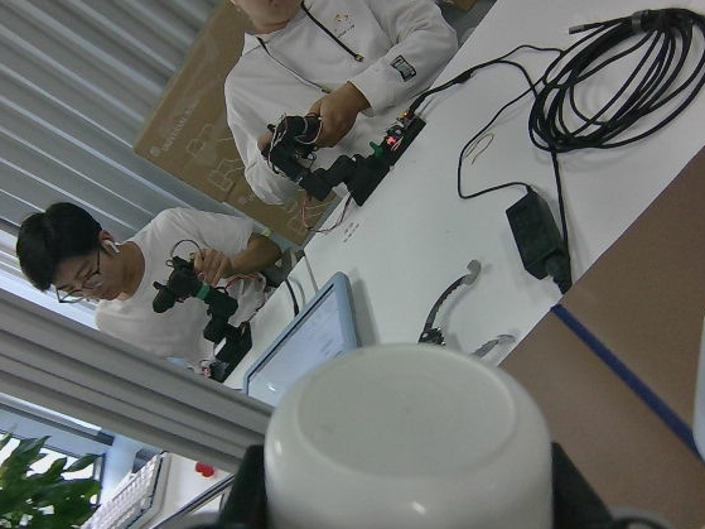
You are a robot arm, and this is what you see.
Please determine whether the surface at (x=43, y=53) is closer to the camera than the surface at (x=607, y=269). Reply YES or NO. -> NO
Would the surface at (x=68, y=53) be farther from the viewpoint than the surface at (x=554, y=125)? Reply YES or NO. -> YES
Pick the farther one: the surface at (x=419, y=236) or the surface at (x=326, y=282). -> The surface at (x=326, y=282)
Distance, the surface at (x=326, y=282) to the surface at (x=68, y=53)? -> 2.641 m
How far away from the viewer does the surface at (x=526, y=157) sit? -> 0.783 m
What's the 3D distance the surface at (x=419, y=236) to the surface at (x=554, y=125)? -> 0.252 m
